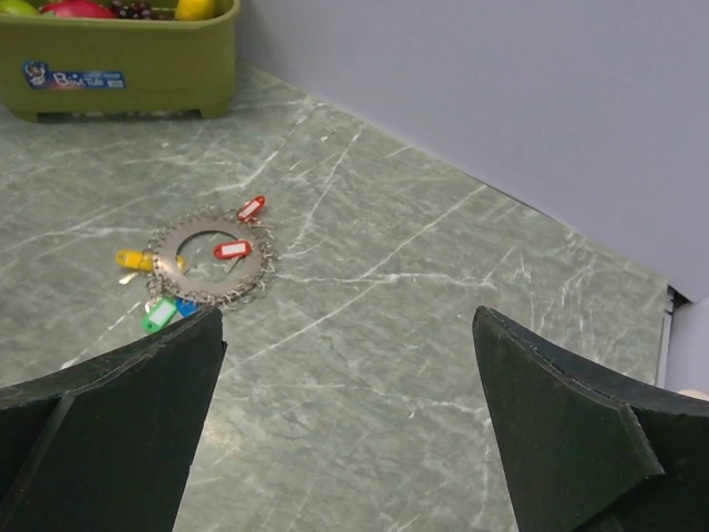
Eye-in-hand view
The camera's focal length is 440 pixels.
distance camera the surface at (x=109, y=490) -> 84 mm
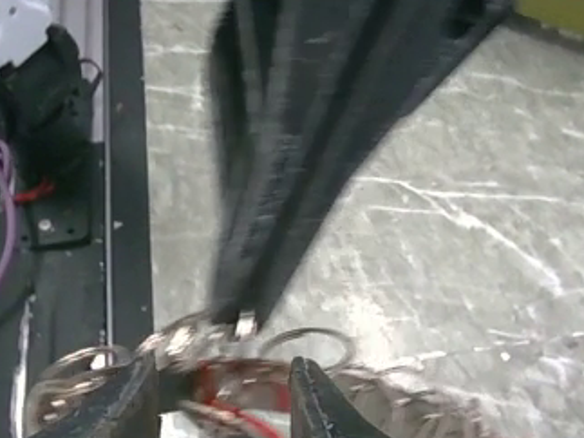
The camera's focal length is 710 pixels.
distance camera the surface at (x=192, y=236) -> 597 mm
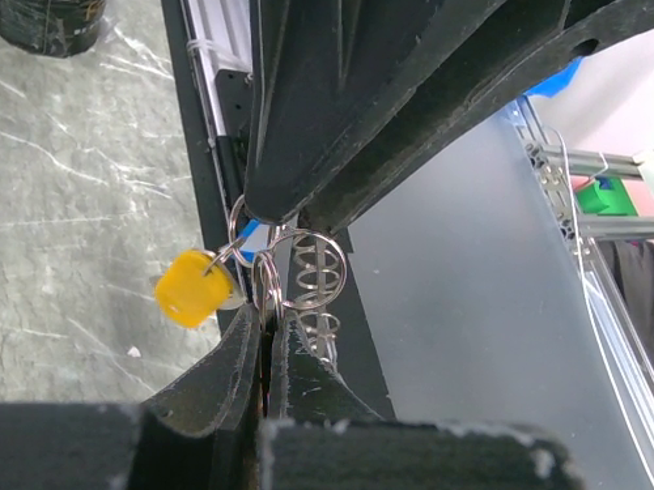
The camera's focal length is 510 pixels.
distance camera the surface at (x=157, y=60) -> 517 mm
